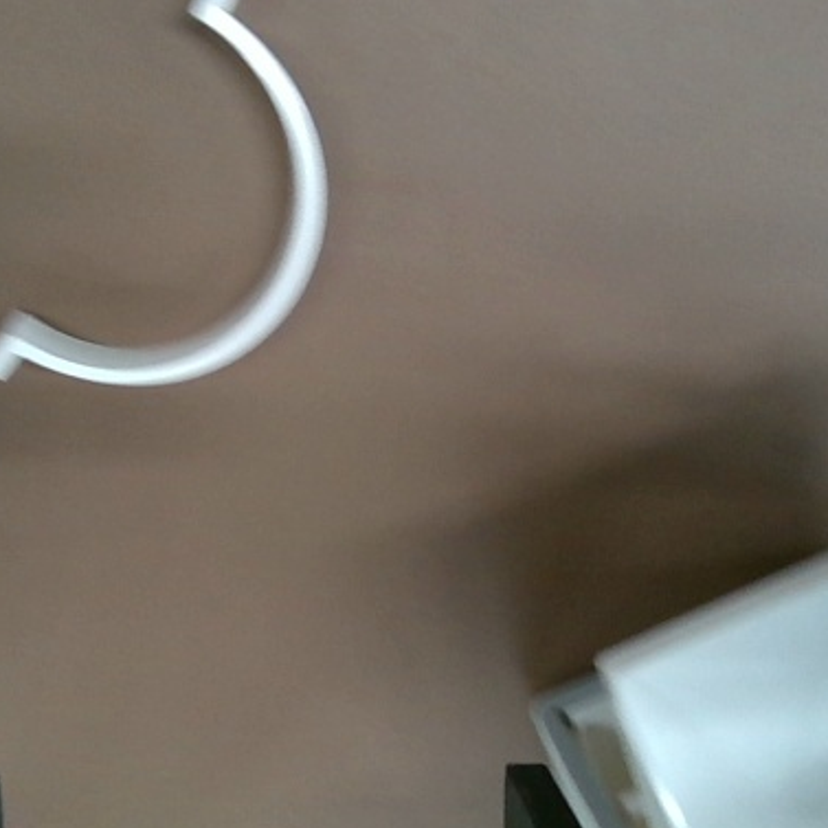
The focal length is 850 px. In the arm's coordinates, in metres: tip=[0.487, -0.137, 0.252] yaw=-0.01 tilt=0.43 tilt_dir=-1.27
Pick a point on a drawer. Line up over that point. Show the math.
Drawer: at (800, 754)
Where the gripper would land: (206, 339)
Gap right in the picture ≈ 0.264 m
Gap up in the picture ≈ -0.187 m
Picture right, in the arm's axes = (cos(yaw), sin(yaw)) = (cos(-0.01), sin(-0.01)) = (1.000, -0.010)
Picture up, in the arm's axes = (-sin(yaw), cos(yaw)) = (0.010, 1.000)
Move = gap right × picture right + gap up × picture up = 0.264 × (1.000, -0.010) + (-0.187) × (0.010, 1.000) = (0.262, -0.190) m
Target = tip + move = (0.487, -0.137) + (0.262, -0.190) = (0.749, -0.327) m
Length of the move = √(0.262² + (-0.190)²) = 0.324 m
Already lined up (within 0.02 m)? 0.324 ≥ 0.02, so no
